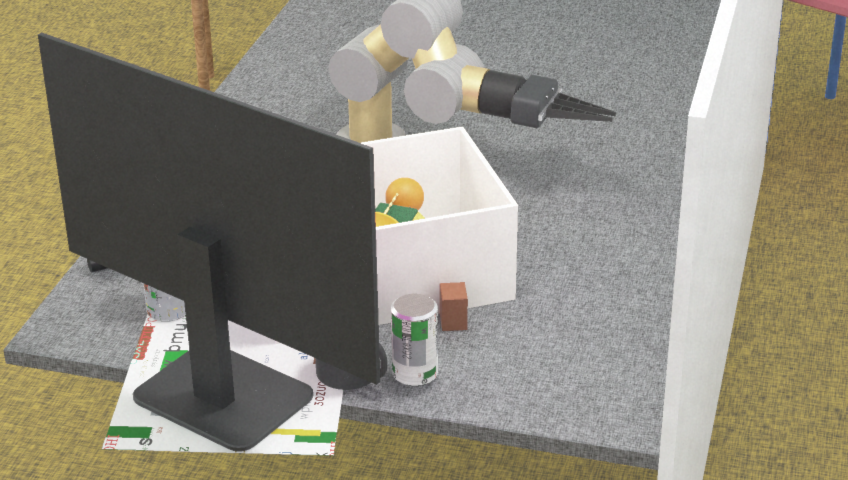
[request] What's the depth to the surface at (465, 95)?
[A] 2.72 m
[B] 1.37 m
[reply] A
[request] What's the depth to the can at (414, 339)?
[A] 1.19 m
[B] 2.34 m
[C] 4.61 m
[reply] B
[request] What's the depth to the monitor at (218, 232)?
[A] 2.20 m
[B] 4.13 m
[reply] A
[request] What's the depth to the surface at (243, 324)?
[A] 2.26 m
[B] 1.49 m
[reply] A
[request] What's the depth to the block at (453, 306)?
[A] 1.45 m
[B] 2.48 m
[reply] B
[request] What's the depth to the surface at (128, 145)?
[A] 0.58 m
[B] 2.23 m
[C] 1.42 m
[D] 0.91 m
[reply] B
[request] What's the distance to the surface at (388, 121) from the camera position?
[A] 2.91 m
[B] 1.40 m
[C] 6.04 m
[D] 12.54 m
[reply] A
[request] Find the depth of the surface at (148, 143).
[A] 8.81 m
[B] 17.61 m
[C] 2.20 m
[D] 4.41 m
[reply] C
